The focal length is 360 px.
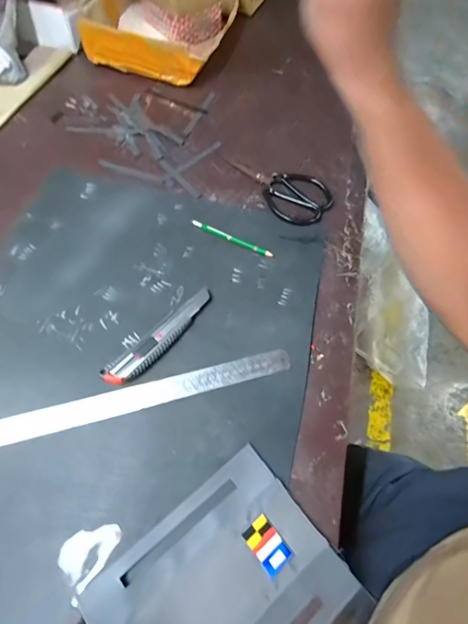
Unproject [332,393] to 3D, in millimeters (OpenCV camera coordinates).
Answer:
(124, 103, 449)

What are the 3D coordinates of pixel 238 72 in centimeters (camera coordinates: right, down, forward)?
(1.0, -55.4, 82.4)

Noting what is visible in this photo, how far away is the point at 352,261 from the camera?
1.777ft

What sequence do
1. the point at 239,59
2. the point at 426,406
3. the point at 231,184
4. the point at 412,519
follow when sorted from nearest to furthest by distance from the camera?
the point at 412,519 < the point at 231,184 < the point at 239,59 < the point at 426,406

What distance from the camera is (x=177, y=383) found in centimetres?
44.0

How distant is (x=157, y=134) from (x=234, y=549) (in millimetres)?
653

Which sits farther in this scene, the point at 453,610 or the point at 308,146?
the point at 308,146

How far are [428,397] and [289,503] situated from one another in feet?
3.535

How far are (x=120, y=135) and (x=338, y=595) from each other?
75.0 cm

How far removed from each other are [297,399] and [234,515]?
14.7cm

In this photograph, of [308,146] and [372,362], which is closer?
[308,146]

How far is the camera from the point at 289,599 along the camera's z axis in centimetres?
35.2

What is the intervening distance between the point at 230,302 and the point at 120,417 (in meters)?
0.204

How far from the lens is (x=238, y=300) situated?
0.499m

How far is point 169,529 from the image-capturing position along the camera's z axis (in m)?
0.368

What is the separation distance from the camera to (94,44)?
0.700 meters

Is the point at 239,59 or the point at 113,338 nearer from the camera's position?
the point at 113,338

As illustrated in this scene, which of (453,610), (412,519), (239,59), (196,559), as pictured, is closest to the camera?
(453,610)

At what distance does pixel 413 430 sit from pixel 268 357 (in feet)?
3.206

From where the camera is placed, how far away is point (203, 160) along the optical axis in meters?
0.638

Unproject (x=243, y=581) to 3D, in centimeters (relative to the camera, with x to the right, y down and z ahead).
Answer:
(1.0, 26.9, 35.4)

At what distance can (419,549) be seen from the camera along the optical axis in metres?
0.445

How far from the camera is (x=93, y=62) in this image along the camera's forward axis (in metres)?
0.741
